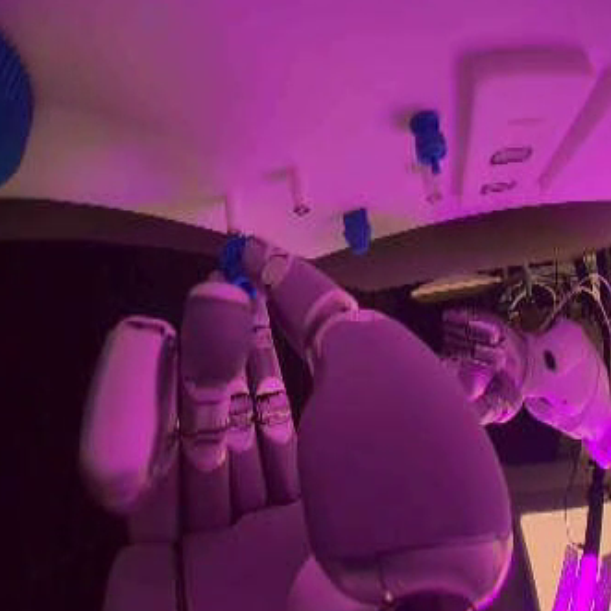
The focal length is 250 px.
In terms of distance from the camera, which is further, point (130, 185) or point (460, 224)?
point (460, 224)

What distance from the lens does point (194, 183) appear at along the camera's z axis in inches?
4.53

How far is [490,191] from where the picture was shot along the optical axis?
0.463 feet

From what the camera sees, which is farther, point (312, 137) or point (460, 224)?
point (460, 224)

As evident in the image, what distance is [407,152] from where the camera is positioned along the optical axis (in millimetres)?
120

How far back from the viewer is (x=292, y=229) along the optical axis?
199 millimetres

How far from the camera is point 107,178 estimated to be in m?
0.09

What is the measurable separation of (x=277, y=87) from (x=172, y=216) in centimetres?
9.2

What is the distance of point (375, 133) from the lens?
4.15 inches

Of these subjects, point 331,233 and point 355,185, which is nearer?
point 355,185

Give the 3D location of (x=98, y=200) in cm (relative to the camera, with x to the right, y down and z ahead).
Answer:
(-10.0, -4.6, 9.6)

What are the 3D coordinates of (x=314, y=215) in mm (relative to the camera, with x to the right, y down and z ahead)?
(7, -54, 181)

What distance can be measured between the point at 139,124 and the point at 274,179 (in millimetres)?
72

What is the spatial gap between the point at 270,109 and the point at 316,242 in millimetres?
154

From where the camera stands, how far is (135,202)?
11.0cm

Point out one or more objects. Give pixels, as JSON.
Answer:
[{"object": "board", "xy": [240, 65]}]

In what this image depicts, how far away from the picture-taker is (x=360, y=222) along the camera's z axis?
18.3cm

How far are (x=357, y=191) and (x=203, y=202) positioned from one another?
0.308 ft
